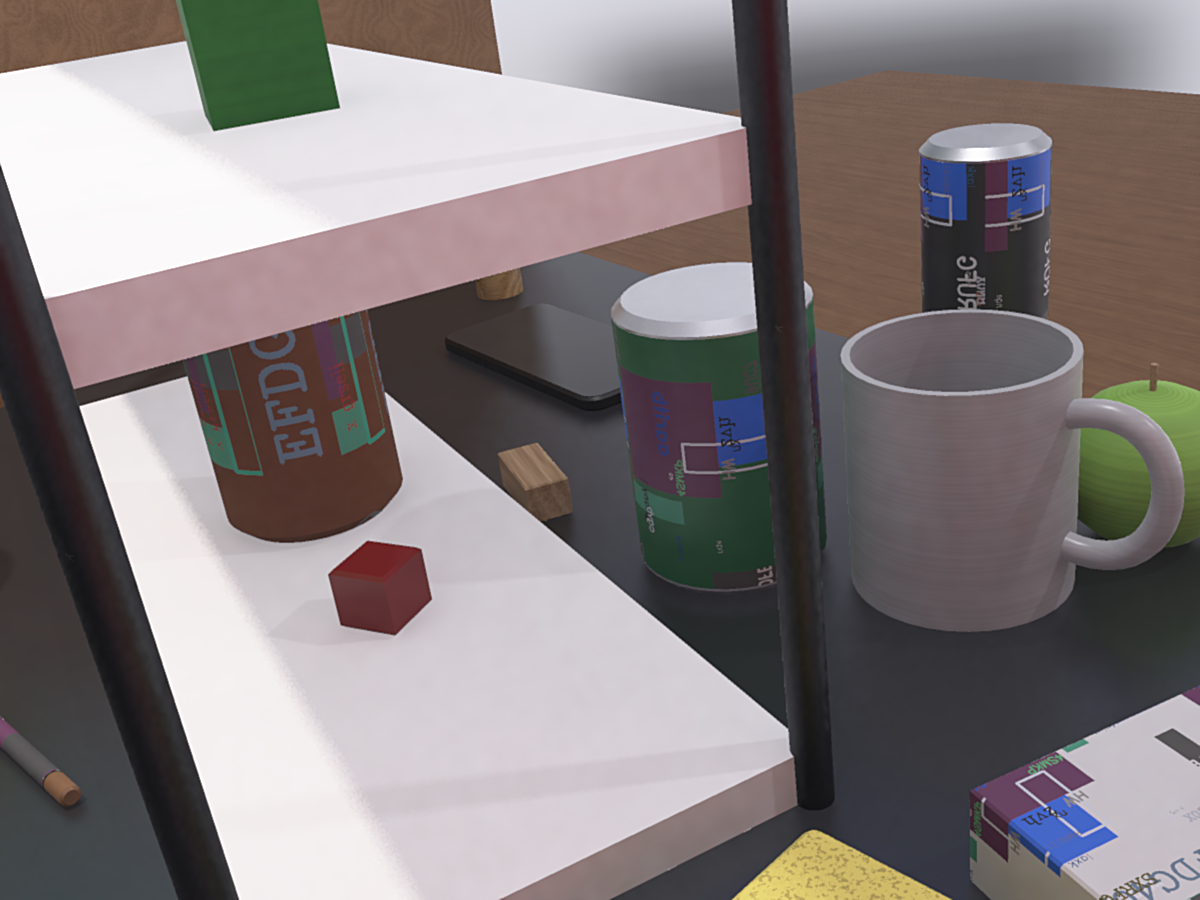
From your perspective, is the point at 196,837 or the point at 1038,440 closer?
the point at 196,837

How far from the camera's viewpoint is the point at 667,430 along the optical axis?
0.454 m

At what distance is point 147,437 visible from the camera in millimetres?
654

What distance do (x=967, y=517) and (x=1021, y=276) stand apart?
150 millimetres

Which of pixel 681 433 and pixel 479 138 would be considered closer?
pixel 479 138

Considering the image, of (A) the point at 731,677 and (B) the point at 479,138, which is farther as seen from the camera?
(A) the point at 731,677

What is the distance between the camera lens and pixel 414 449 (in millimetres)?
597

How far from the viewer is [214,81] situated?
377 millimetres

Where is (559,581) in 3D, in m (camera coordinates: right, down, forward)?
(-0.015, 0.049, 0.470)

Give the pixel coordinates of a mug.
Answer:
(981,469)

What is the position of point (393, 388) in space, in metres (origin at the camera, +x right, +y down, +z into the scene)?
(-0.118, -0.035, 0.724)

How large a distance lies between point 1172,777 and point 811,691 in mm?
93

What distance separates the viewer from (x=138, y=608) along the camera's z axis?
0.253m

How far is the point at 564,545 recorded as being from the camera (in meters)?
0.495

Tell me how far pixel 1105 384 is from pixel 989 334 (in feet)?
7.980

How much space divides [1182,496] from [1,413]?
2.167 feet

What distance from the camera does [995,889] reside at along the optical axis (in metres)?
0.326

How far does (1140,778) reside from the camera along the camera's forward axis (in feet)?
1.046
